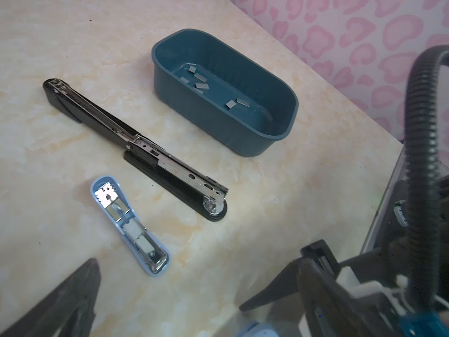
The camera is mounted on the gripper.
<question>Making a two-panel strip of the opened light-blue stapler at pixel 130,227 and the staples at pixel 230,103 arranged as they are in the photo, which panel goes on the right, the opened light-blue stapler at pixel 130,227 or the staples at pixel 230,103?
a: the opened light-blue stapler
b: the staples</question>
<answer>b</answer>
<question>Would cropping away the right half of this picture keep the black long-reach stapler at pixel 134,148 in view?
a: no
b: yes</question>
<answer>b</answer>
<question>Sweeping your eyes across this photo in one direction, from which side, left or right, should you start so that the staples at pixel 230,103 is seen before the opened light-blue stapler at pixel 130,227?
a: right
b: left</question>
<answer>a</answer>
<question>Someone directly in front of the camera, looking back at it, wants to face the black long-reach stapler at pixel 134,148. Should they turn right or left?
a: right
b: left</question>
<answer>a</answer>
